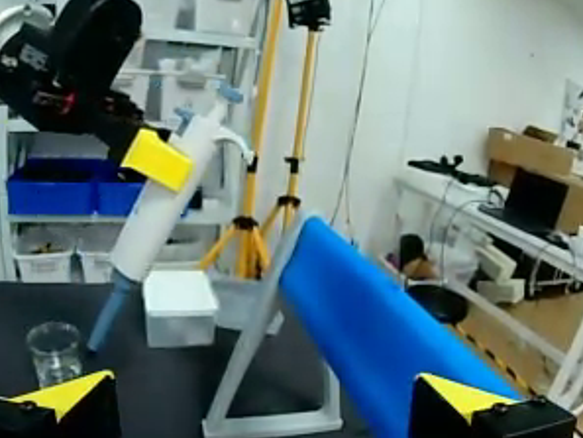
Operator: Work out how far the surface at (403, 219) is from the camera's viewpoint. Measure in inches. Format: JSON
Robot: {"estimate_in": 114.9}
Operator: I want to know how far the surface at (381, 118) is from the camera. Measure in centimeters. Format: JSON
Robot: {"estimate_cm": 272.2}
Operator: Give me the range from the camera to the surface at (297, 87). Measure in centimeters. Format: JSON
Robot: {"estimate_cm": 241.4}
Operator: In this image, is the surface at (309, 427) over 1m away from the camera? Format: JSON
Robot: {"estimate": false}
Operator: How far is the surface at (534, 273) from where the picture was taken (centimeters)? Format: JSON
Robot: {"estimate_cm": 271.6}
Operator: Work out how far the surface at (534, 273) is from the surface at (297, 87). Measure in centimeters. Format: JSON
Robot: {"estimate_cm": 217.6}
